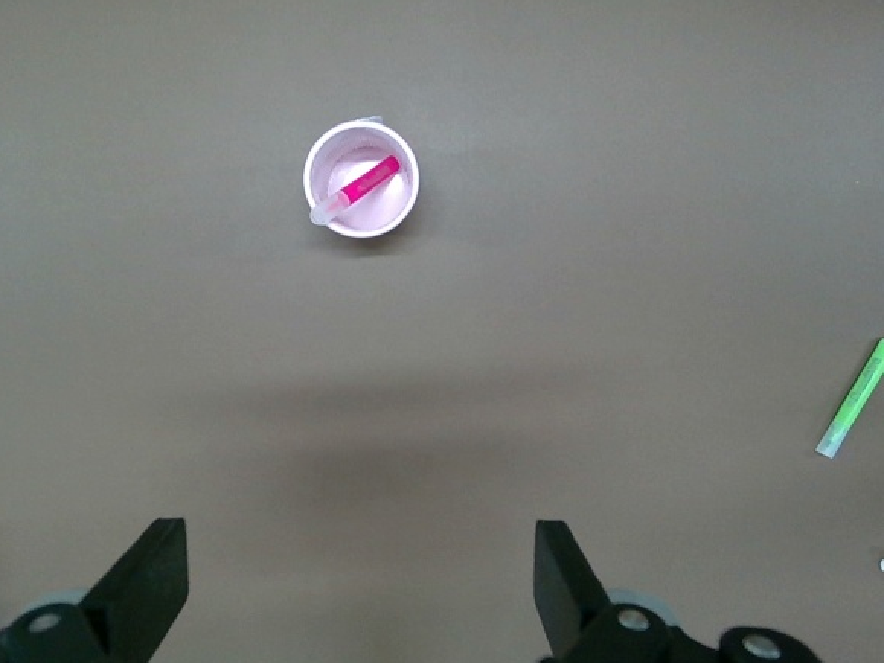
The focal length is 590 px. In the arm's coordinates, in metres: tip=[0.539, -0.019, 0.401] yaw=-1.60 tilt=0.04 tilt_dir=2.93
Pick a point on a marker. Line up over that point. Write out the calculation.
Marker: pixel (365, 188)
Spot straight below the gripper: (393, 319)
Gap right in the image: about -0.018 m
Gap up in the image: about 0.120 m
Image right, in the arm's axes = (cos(yaw), sin(yaw)) = (cos(-1.60), sin(-1.60)) = (-0.029, -1.000)
Image up, in the arm's axes = (-sin(yaw), cos(yaw)) = (1.000, -0.029)
Move = gap right * image right + gap up * image up = -0.018 * (-0.029, -1.000) + 0.120 * (1.000, -0.029) = (0.121, 0.015) m
Target = tip + move = (0.539, -0.019) + (0.121, 0.015) = (0.660, -0.004) m
Length of the move = sqrt(0.121^2 + 0.015^2) = 0.122 m
Already lined up (within 0.02 m)? 0.122 >= 0.02, so no
